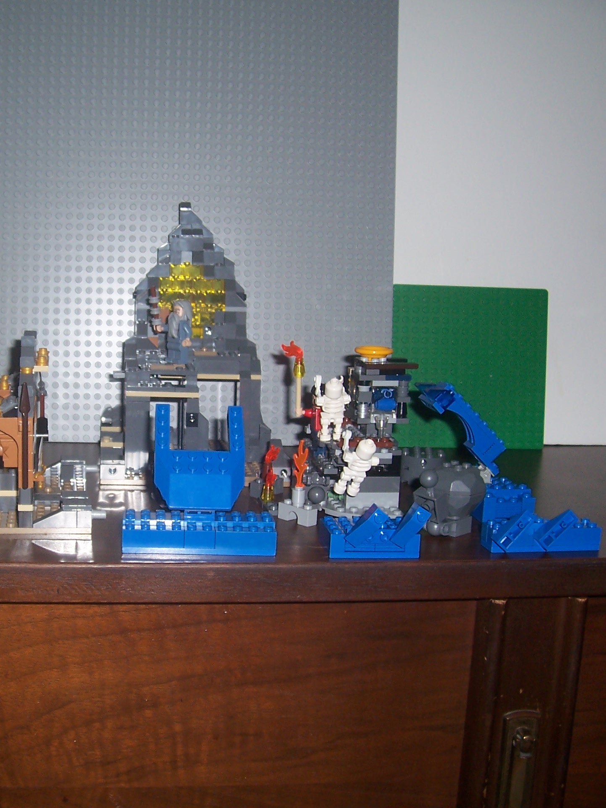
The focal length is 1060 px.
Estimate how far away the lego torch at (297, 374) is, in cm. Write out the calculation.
Opposite edges: (291, 341), (302, 416)
Physical span ≈ 4.7 cm
Apparent span = √((302 - 291)² + (416 - 341)²) = 76 px
Depth = focal length · physical span / apparent span = 1060 · 4.7 / 76 = 65.6 cm
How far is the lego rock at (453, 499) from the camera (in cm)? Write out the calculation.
Opposite edges: (455, 462), (455, 536)
Physical span ≈ 4.2 cm
Apparent span = 536 - 462 = 74 px
Depth = focal length · physical span / apparent span = 1060 · 4.2 / 74 = 60.2 cm
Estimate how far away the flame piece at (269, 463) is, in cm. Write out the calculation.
Opposite edges: (273, 443), (267, 486)
Physical span ≈ 2.6 cm
Apparent span = √((273 - 267)² + (486 - 443)²) = 43 px
Depth = focal length · physical span / apparent span = 1060 · 2.6 / 43 = 64.1 cm
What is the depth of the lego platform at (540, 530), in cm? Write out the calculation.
Opposite edges: (481, 532), (601, 530)
Physical span ≈ 6.5 cm
Apparent span = √((601 - 481)² + (532 - 530)²) = 120 px
Depth = focal length · physical span / apparent span = 1060 · 6.5 / 120 = 57.4 cm
